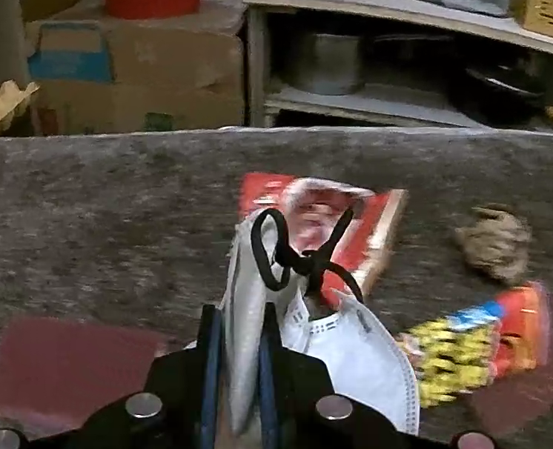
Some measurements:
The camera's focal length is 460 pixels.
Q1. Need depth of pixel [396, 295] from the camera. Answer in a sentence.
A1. The z-distance from the camera to pixel [396, 295] is 25.6 cm.

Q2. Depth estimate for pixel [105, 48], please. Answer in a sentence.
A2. In this image, the depth of pixel [105, 48] is roughly 60.4 cm.

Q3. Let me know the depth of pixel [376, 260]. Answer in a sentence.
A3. Pixel [376, 260] lies at roughly 25.2 cm from the camera.

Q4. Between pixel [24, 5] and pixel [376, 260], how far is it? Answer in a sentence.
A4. Measured point to point, pixel [376, 260] and pixel [24, 5] are 64.5 cm apart.

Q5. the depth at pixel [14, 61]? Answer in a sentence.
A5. Relative to the camera, pixel [14, 61] sits at a depth of 59.4 cm.

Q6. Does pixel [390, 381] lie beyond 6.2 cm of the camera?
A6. yes

